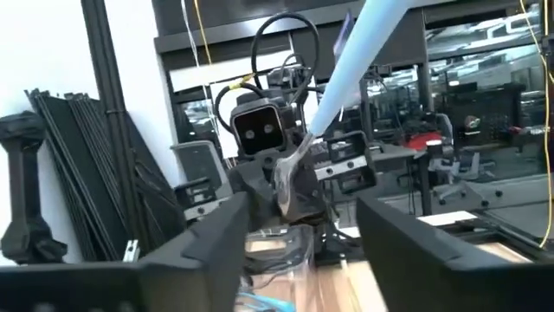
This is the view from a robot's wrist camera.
distance from the surface at [478, 189] to the surface at [168, 12] is roughly 4.01m
From the surface at [359, 134] to the surface at [492, 45] it is 3.97m.
Checking the surface at [46, 175] against the surface at [359, 134], the farther from the camera turns out to be the surface at [46, 175].
The estimated depth of the surface at [82, 188] from the camera is 2.38m.
